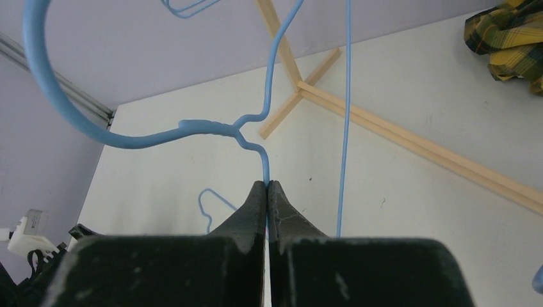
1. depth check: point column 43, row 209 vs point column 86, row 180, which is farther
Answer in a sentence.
Checking point column 43, row 209 against point column 86, row 180, the farther from the camera turns out to be point column 86, row 180.
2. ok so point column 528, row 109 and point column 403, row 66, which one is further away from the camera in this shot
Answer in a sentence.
Of point column 528, row 109 and point column 403, row 66, the camera is farther from point column 403, row 66.
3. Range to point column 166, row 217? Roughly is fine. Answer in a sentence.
From the viewpoint of this photo, point column 166, row 217 is 613 mm away.
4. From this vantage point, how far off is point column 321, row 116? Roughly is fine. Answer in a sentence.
The distance between the camera and point column 321, row 116 comes out to 590 mm.
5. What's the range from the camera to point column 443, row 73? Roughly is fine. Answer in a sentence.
From the viewpoint of this photo, point column 443, row 73 is 535 mm away.
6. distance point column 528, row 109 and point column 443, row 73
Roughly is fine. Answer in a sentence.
Going straight from point column 528, row 109 to point column 443, row 73 covers 147 mm.
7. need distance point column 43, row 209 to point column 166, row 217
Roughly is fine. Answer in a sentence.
From point column 43, row 209 to point column 166, row 217 it is 374 mm.
